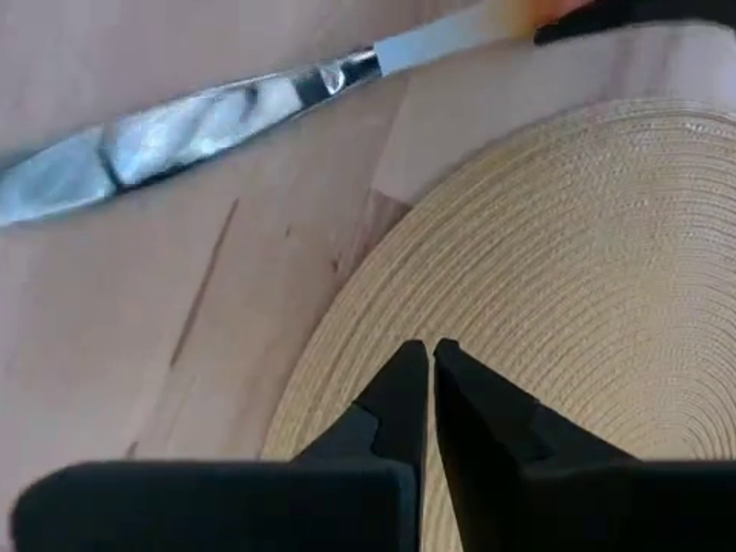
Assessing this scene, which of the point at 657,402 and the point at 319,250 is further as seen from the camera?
the point at 657,402

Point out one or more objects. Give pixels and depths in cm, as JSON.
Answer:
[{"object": "placemat", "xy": [617, 307], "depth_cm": 20.4}, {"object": "orange-handled knife", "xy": [172, 124], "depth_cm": 13.9}]

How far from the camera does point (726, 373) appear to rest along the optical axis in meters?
0.23

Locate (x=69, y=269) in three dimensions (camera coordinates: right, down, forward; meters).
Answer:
(-0.081, -0.002, 0.138)

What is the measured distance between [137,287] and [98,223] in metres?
0.02

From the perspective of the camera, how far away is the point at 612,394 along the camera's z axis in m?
0.21

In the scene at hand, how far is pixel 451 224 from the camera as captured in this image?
0.17 metres

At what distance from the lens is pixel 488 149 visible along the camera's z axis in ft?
0.57

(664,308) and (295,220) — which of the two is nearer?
(295,220)

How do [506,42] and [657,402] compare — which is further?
[657,402]

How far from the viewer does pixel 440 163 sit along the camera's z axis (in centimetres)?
16.9

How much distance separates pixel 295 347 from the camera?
6.33 inches

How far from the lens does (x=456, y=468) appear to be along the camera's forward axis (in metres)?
0.08

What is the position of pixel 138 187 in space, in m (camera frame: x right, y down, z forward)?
(-0.063, -0.024, 0.139)

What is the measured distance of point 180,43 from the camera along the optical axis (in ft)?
0.46

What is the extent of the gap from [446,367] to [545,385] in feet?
0.41

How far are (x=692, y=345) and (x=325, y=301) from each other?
177mm

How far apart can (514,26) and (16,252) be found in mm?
170
